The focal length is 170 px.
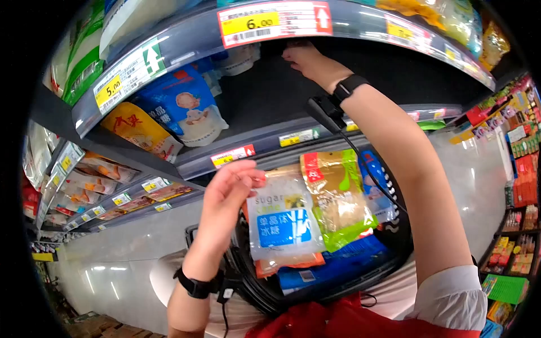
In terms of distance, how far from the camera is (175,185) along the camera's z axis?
555mm

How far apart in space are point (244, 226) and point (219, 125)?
0.831 feet

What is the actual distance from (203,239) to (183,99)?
22.0cm

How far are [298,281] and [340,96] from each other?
37.1 centimetres

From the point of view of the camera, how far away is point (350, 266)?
1.193 ft

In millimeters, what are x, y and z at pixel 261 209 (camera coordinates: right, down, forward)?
(-56, 63, 378)

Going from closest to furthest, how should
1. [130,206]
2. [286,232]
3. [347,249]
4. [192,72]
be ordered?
[192,72], [286,232], [347,249], [130,206]

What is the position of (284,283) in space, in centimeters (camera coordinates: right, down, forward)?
(-0.4, 22.8, 34.0)

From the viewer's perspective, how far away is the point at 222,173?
0.725 feet

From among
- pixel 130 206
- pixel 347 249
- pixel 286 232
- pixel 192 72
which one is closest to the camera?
pixel 192 72

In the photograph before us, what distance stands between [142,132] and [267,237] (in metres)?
0.33

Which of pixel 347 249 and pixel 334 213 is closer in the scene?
pixel 334 213

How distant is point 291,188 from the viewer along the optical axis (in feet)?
1.29

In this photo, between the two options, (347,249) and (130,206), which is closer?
(347,249)

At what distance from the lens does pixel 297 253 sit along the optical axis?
0.35m

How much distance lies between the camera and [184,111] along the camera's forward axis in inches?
10.00

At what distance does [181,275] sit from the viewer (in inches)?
7.40

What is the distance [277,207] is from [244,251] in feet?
0.47

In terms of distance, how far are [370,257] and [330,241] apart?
0.15 metres

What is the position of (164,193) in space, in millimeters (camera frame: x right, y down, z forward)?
(-493, 51, 578)

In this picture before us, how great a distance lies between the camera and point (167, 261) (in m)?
0.27

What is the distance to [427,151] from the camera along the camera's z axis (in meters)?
0.15

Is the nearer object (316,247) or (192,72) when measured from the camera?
(192,72)
